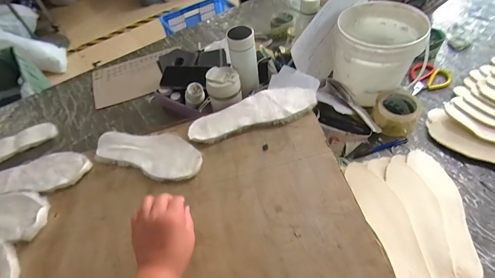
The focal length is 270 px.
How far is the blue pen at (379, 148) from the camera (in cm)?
67.5
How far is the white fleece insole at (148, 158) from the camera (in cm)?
60.4
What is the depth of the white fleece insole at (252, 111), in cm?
60.9
